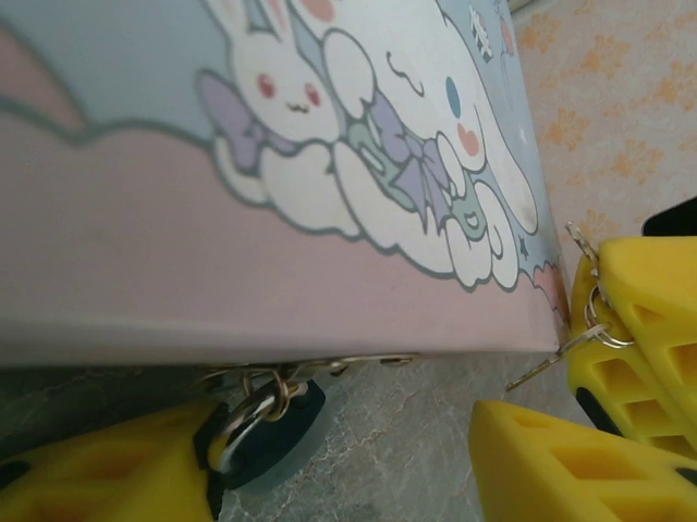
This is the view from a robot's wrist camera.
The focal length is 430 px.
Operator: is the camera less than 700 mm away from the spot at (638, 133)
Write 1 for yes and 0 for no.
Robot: 1
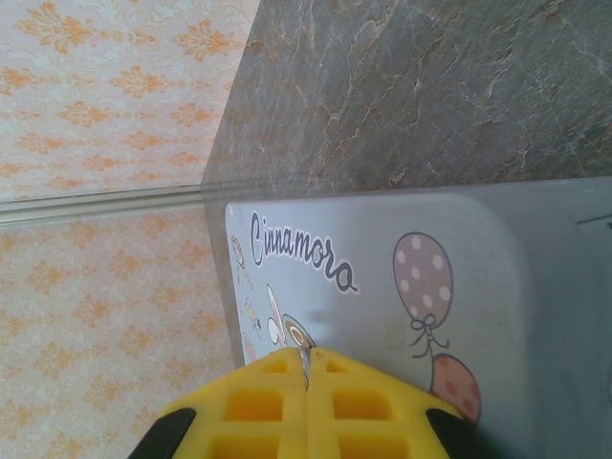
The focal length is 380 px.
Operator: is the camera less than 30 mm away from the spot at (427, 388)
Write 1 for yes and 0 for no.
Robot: 0
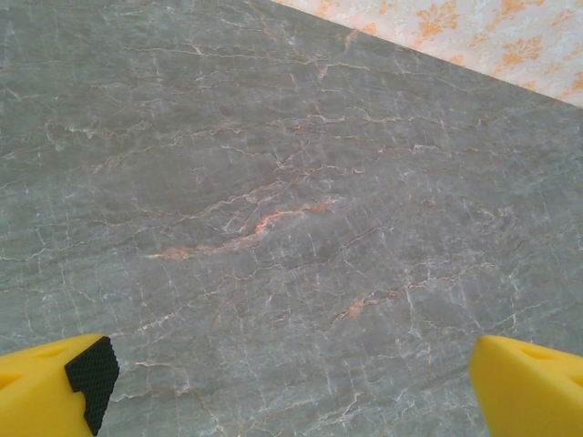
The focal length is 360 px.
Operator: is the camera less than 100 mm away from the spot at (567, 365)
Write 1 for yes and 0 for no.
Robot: 1
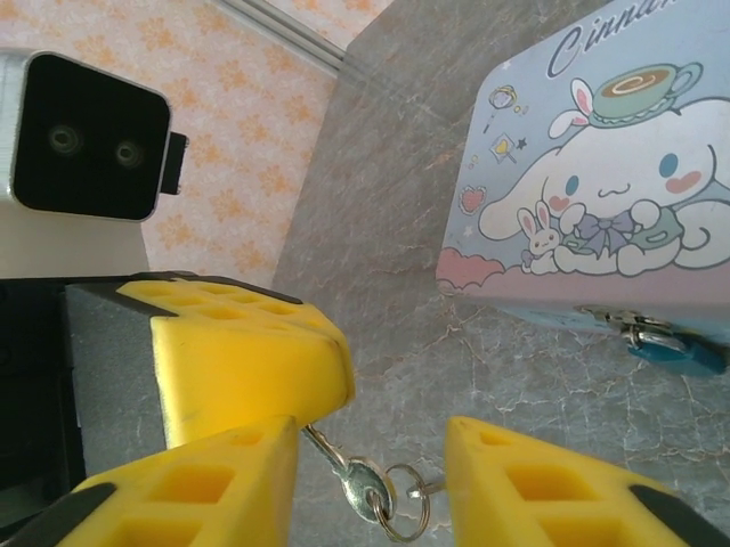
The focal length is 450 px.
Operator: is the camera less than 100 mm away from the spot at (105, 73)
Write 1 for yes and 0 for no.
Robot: 0
